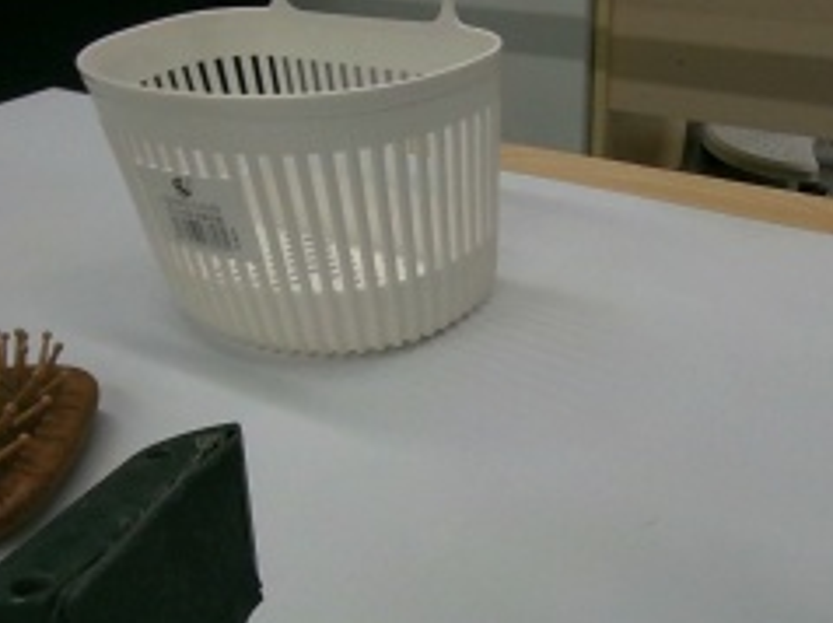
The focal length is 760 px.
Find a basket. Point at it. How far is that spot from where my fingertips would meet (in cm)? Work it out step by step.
Where the fingertips would meet: pixel (572, 453), depth ≈ 11.2 cm
Basket: pixel (299, 124), depth ≈ 23.2 cm
Forward = object depth - fingertip depth = 23.2 - 11.2 = 12.0 cm
Right of the fingertips ≈ -7.4 cm
Down from the fingertips ≈ -9.4 cm
Straight-line distance = sqrt(forward^2 + right^2 + down^2) = sqrt(12.0^2 + (-7.4)^2 + (-9.4)^2) = 16.9 cm
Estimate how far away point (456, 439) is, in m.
0.256
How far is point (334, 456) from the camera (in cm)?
25.0
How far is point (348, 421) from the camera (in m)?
0.265
